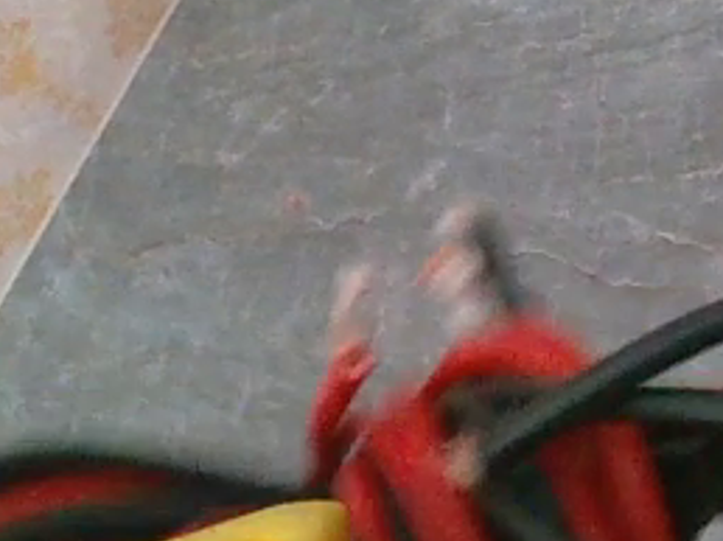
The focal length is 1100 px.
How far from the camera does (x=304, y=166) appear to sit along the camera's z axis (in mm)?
537

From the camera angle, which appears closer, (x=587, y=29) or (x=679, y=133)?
(x=679, y=133)

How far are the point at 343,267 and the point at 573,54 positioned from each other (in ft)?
0.45

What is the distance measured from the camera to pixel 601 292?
0.41 metres

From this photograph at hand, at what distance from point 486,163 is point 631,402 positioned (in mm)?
379

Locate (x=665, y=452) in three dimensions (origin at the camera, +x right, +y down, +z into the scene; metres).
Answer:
(0.027, 0.016, 0.096)

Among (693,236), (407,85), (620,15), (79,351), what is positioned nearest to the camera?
(693,236)

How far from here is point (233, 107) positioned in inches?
23.06

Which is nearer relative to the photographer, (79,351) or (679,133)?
(679,133)

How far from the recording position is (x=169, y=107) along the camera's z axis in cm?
62.0

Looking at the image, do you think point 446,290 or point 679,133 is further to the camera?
point 446,290

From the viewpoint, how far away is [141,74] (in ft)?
2.13

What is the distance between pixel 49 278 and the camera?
626 mm

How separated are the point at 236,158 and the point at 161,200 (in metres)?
0.05

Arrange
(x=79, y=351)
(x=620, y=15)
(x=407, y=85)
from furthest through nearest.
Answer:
(x=79, y=351)
(x=407, y=85)
(x=620, y=15)

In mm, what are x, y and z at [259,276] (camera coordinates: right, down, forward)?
(-45, 2, 528)

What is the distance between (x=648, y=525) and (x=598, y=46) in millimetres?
384

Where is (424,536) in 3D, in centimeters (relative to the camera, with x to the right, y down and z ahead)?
(0.6, 2.3, 10.0)

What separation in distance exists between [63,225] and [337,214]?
19.6 cm

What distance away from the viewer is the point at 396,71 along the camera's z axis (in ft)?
1.71

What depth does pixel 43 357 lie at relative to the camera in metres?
0.60

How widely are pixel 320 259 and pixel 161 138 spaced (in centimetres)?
15.4

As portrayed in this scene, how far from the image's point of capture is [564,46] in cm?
46.4
